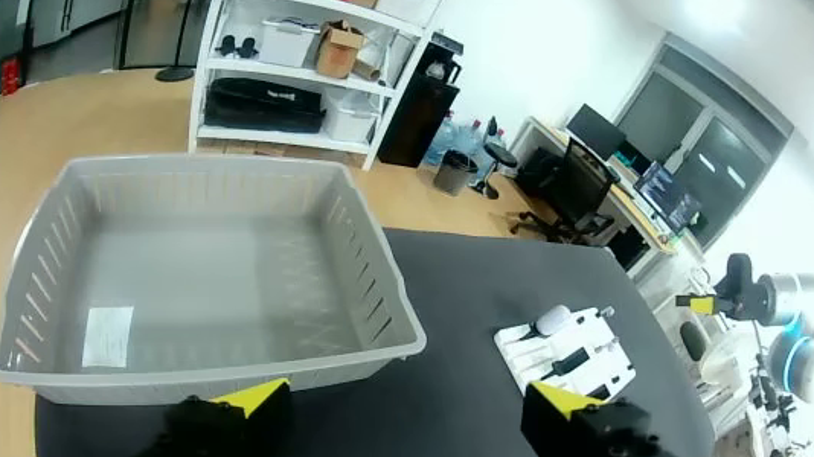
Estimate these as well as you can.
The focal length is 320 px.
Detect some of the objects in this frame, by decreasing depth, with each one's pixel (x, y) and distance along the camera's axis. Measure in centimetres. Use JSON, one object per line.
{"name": "computer monitor", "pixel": [587, 125], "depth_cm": 244.7}
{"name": "plastic water bottle", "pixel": [468, 140], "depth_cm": 237.7}
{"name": "black stool", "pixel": [499, 154], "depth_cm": 236.4}
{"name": "plastic water bottle", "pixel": [445, 137], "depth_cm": 235.0}
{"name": "black trash can", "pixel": [456, 169], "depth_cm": 215.4}
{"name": "computer monitor", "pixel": [657, 185], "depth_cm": 191.1}
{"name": "black office chair", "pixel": [576, 191], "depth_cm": 191.1}
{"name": "white plastic bin", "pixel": [349, 116], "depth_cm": 177.0}
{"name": "black case", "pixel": [232, 102], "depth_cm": 143.0}
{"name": "cardboard box", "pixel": [340, 43], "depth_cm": 128.7}
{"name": "white plastic bin", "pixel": [285, 41], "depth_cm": 123.0}
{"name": "white plastic tray", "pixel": [608, 369], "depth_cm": 42.5}

